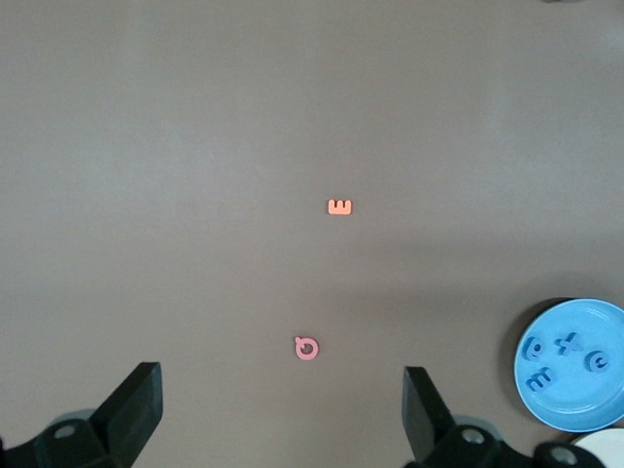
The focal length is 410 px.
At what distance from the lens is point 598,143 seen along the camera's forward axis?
59.9cm

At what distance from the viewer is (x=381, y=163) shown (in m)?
0.59

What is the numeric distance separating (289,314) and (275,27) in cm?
41.3

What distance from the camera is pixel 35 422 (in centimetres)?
61.0

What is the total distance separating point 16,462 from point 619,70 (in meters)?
0.77

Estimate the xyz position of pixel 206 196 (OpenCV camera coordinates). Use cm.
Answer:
(-15.2, -5.4, 59.1)

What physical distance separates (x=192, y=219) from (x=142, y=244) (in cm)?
8.2

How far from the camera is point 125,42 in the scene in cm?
57.3

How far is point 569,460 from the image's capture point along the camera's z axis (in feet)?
0.31

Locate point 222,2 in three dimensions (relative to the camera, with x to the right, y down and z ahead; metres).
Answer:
(-0.127, -0.326, 0.572)

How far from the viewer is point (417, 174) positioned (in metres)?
0.60

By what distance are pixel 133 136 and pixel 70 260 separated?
20.3 centimetres

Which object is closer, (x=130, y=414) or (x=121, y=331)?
(x=130, y=414)

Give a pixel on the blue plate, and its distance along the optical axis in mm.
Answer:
(606, 398), 622 mm

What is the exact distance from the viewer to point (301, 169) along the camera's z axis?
1.940ft

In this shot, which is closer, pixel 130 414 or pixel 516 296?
pixel 130 414

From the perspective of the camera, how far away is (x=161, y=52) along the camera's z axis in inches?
22.63

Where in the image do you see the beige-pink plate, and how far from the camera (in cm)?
(617, 454), 62.9 cm

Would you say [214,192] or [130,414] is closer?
[130,414]
